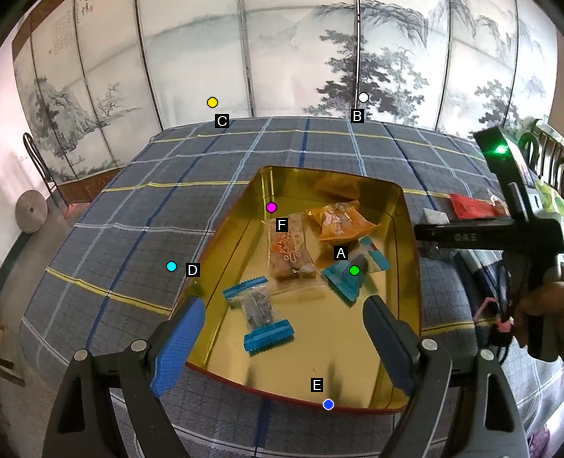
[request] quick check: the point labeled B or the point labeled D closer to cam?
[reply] The point labeled D.
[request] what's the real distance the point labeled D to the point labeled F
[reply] 14.7 centimeters.
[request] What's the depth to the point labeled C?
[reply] 97.1 centimeters.
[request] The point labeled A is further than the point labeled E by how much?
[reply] 6.7 centimeters.
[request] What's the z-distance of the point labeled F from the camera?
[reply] 30.0 centimeters.
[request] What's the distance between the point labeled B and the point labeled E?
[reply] 110.4 centimeters.
